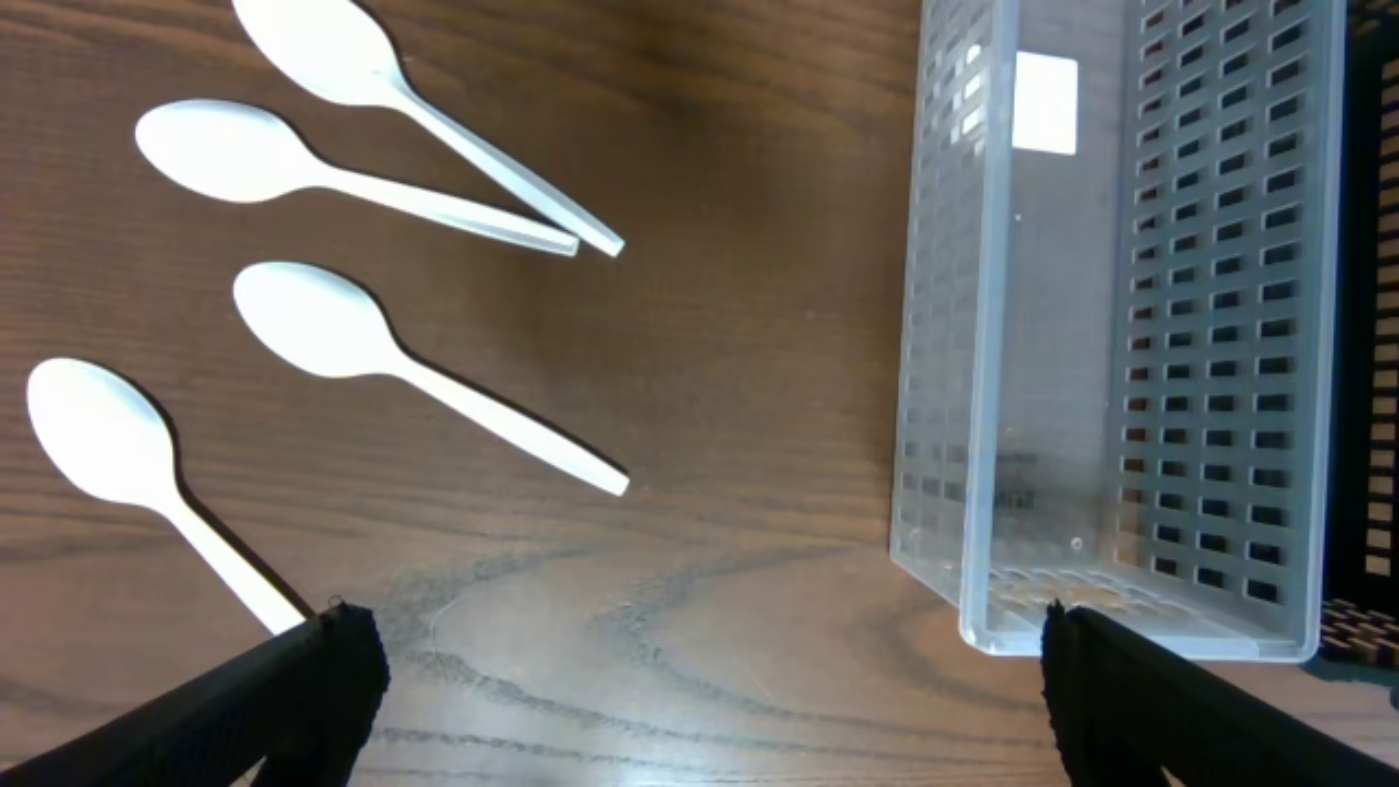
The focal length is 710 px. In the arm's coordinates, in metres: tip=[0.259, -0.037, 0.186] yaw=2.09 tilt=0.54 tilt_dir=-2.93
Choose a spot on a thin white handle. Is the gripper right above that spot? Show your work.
Thin white handle: pixel (497, 416)
Going straight down, the gripper lands at: (615, 503)
Gap right in the picture ≈ -0.047 m
Gap up in the picture ≈ 0.034 m
Picture right, in the arm's axes = (cos(yaw), sin(yaw)) = (cos(2.09), sin(2.09)) = (-0.496, 0.868)
Picture up, in the arm's axes = (-sin(yaw), cos(yaw)) = (-0.868, -0.496)
Move = gap right × picture right + gap up × picture up = -0.047 × (-0.496, 0.868) + 0.034 × (-0.868, -0.496) = (-0.006, -0.058) m
New position = tip + move = (0.259, -0.037) + (-0.006, -0.058) = (0.253, -0.095) m
Distance to move = √((-0.006)² + (-0.058)²) = 0.058 m
Lined up (within 0.02 m)? 0.058 ≥ 0.02, so no
